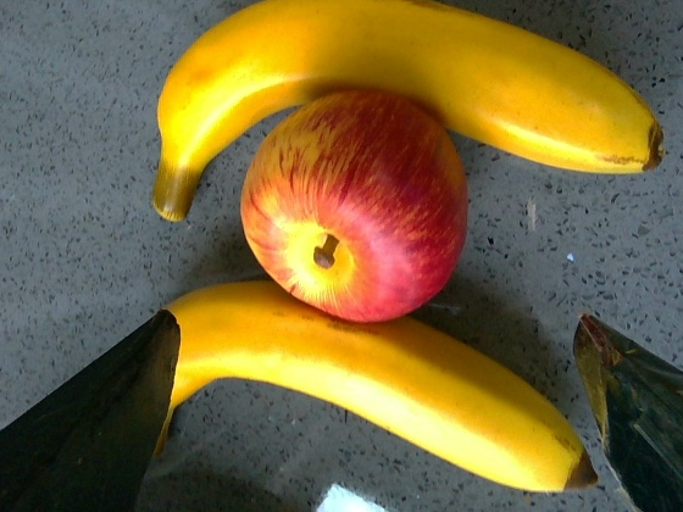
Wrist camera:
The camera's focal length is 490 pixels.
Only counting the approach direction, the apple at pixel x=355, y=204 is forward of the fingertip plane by 39 mm.
